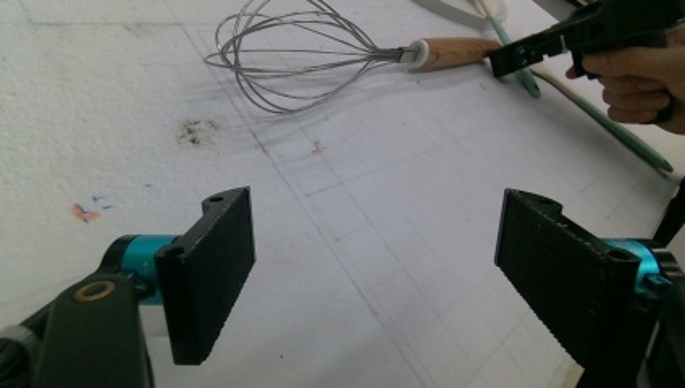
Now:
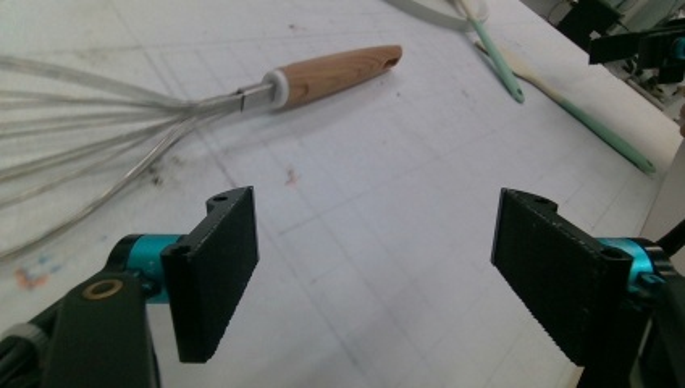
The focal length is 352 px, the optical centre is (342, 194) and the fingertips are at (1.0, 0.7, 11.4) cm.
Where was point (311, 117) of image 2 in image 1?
[337, 96]
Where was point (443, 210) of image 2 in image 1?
[460, 189]
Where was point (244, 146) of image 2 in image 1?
[274, 117]
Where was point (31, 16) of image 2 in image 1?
out of view
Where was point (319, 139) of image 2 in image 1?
[343, 116]
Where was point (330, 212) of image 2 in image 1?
[353, 181]
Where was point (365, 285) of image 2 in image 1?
[387, 247]
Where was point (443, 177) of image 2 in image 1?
[460, 159]
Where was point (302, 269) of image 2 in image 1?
[327, 227]
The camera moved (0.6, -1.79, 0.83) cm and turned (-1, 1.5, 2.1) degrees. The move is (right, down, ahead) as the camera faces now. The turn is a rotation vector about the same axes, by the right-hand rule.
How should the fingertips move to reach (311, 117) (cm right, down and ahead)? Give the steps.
Match in image 1: (337, 96)
Lens distortion: small
With the camera's turn undone = (337, 96) rotated by (1, -1.5, -2.1) degrees = (324, 90)
Parallax in y = 90 - 117 = -27 px
Pixels from centre = 90 - 194 = -104 px
Depth = (focal length * move down - pixels from centre * move ahead) / parallax = (352 * (-1.79) - (-104) * 0.83) / (-27) = (-630.08 - (-86.32)) / (-27) = -543.76 / (-27) = 20.1 cm
Right of the camera = (x - centre x) * depth / focal length = (311 - 342) * 20.1 / 352 = -1.8 cm
Down from the camera = (y - centre y) * depth / focal length = (117 - 194) * 20.1 / 352 = -4.4 cm
From the fingertips = (right, down, depth) - fingertips = (-1.8, -4.4, 20.1) - (1.0, 0.7, 11.4) = (-2.8, -5.1, 8.7) cm
Would closing now pinch that exact spot? no
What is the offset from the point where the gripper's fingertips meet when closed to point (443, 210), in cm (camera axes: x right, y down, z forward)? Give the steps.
Match in image 1: (460, 189)
Lens distortion: small
With the camera's turn undone = (460, 189) rotated by (1, -1.5, -2.1) degrees = (450, 179)
Parallax in y = 179 - 210 = -31 px
Pixels from centre = 179 - 194 = -15 px
Depth = (focal length * move down - pixels from centre * move ahead) / parallax = (352 * (-1.79) - (-15) * 0.83) / (-31) = (-630.08 - (-12.45)) / (-31) = -617.63 / (-31) = 19.9 cm
Right of the camera = (x - centre x) * depth / focal length = (443 - 342) * 19.9 / 352 = 5.7 cm
Down from the camera = (y - centre y) * depth / focal length = (210 - 194) * 19.9 / 352 = 0.9 cm
From the fingertips = (right, down, depth) - fingertips = (5.7, 0.9, 19.9) - (1.0, 0.7, 11.4) = (4.7, 0.2, 8.5) cm
Would closing now pinch that exact spot? no
